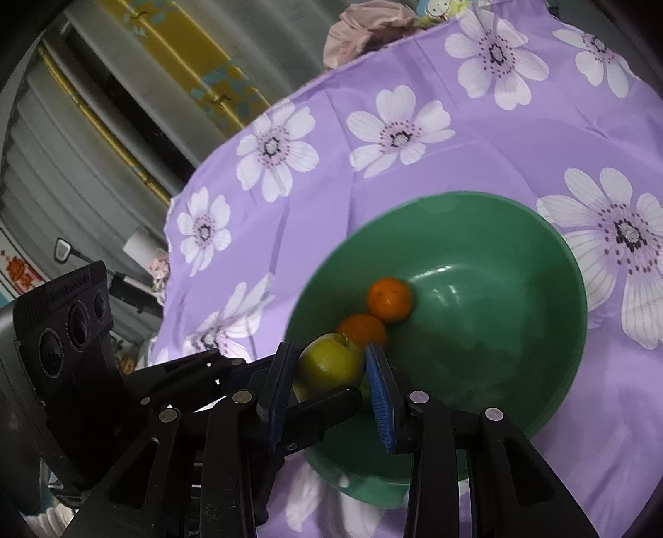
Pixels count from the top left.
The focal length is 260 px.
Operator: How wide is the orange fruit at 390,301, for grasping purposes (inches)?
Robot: 1.7 in wide.
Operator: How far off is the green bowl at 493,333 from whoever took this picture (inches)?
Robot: Roughly 6.6 in.
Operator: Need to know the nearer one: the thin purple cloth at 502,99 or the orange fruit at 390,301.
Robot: The orange fruit.
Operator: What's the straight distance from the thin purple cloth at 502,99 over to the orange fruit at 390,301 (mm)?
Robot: It's about 518 mm.
